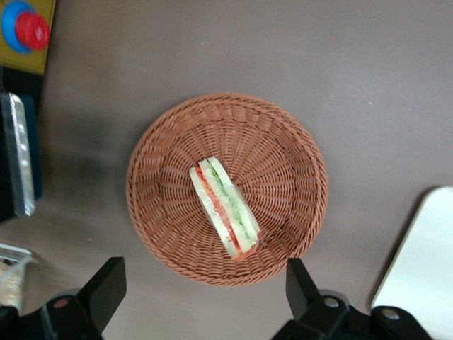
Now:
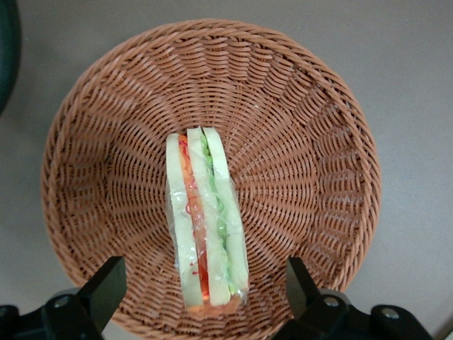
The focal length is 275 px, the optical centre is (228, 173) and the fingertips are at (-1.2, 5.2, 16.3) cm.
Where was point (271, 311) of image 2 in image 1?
[274, 255]
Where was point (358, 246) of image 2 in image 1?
[315, 222]
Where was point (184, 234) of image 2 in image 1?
[218, 224]
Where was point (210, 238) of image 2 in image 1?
[232, 221]
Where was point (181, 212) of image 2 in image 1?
[212, 213]
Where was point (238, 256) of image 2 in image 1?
[249, 225]
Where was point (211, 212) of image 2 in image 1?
[228, 207]
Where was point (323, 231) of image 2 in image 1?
[298, 212]
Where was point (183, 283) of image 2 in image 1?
[226, 247]
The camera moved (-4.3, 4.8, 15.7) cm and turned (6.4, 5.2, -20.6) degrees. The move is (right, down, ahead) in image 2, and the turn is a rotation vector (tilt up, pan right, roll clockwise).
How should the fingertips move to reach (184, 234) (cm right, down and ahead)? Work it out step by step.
Same point in image 1: (218, 224)
Lens distortion: small, but the shift is too small to rely on once the turn is undone
Depth by eye ≈ 19.3 cm
Right of the camera = (x - centre x) × depth / focal length = (184 - 228) × 19.3 / 275 = -3.1 cm
Down from the camera = (y - centre y) × depth / focal length = (234 - 173) × 19.3 / 275 = 4.3 cm
Offset = (right, down, depth) - fingertips = (-3.1, 4.3, 19.3) - (-1.2, 5.2, 16.3) = (-1.9, -0.9, 3.0) cm
Is that point where the fingertips would close? no
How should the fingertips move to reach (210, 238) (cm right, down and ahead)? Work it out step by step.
Same point in image 1: (232, 221)
Lens distortion: small
Without the rotation = (232, 221) rotated by (-6.4, -5.2, 20.6) degrees = (184, 247)
Disparity in x = 184 - 210 = -26 px
Pixels from centre = 184 - 228 = -44 px
Depth = (focal length × move right - pixels from centre × move ahead) / disparity = (275 × (-4.3) - (-44) × 15.7) / (-26) = (-1182.5 - (-690.8)) / (-26) = -491.7 / (-26) = 18.9 cm
Right of the camera = (x - centre x) × depth / focal length = (210 - 228) × 18.9 / 275 = -1.2 cm
Down from the camera = (y - centre y) × depth / focal length = (238 - 173) × 18.9 / 275 = 4.5 cm
Offset = (right, down, depth) - fingertips = (-1.2, 4.5, 18.9) - (-1.2, 5.2, 16.3) = (0.0, -0.7, 2.6) cm
Is that point where the fingertips would close? no
